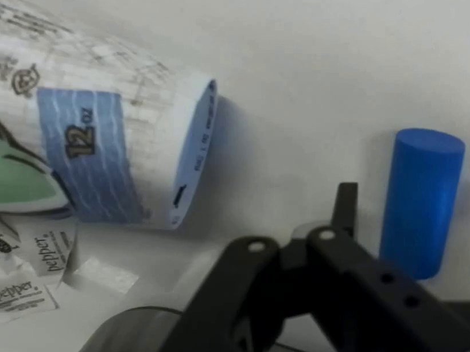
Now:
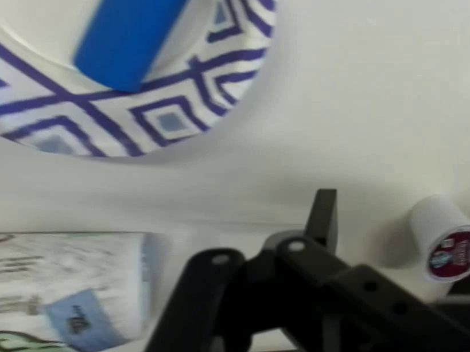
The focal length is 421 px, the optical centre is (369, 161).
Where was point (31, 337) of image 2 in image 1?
[3, 129]
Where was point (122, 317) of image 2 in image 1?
[147, 160]
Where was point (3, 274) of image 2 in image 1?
[5, 23]
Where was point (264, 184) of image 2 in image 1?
[400, 69]
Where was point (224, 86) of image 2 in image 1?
out of view
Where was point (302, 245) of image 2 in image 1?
on the gripper
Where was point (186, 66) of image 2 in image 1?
out of view
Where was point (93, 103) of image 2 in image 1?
out of view
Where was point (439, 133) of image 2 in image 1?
out of view
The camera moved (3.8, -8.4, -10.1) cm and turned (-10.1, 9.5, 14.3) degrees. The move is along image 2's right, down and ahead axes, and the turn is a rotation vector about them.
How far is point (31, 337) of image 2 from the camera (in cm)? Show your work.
Match in image 1: (3, 129)
Lens distortion: small
With the camera's turn undone = (3, 129) rotated by (10.1, -9.5, -14.3) degrees = (-152, 161)
Shift in x = -152 - 31 = -183 px
Pixels from centre = -152 - 369 = -521 px
Depth = (focal length × move right - pixels from centre × move ahead) / shift = (421 × 3.8 - (-521) × (-10.1)) / (-183) = (1599.8 - 5262.1) / (-183) = -3662.3 / (-183) = 20.0 cm
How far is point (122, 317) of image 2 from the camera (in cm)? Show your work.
Match in image 1: (147, 160)
Lens distortion: small
With the camera's turn undone = (147, 160) rotated by (10.1, -9.5, -14.3) degrees = (46, 153)
Shift in y = 153 - 317 = -164 px
Pixels from centre = 153 - 161 = -8 px
Depth = (focal length × move down - pixels from centre × move ahead) / shift = (421 × (-8.4) - (-8) × (-10.1)) / (-164) = (-3536.4 - 80.8) / (-164) = -3617.2 / (-164) = 22.1 cm
